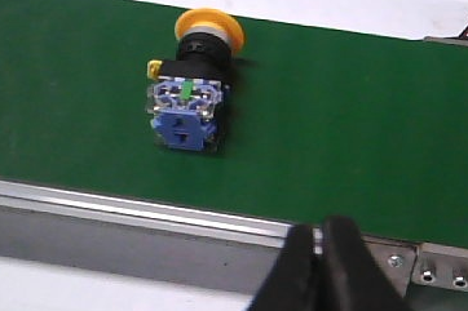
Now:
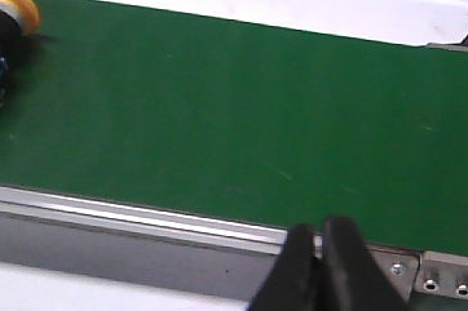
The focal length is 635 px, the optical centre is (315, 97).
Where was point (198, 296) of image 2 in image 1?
[197, 289]
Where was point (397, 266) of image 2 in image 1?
[395, 258]
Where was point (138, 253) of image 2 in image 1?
[137, 247]
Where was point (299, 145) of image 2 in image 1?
[297, 138]
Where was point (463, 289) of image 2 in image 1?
[460, 281]
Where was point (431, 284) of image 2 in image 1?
[428, 276]
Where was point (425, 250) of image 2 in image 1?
[423, 242]
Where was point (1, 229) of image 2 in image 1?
[0, 223]
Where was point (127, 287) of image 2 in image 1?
[126, 280]
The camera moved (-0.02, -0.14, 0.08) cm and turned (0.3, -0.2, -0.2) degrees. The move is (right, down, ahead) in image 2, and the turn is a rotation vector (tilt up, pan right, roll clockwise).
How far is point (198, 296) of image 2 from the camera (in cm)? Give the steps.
Match in image 1: (197, 289)
Lens distortion: small
Corrected for the turn = (197, 289) rotated by (-0.3, 0.2, 0.2) degrees = (198, 292)
Parallax in y = 292 - 296 = -4 px, too small to triangulate
Depth: about 34.0 cm
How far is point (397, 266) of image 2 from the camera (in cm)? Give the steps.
Match in image 1: (395, 258)
Lens distortion: small
Corrected for the turn = (395, 258) rotated by (-0.3, 0.2, 0.2) degrees = (397, 262)
Parallax in y = 262 - 266 = -4 px, too small to triangulate
Depth: about 29.2 cm
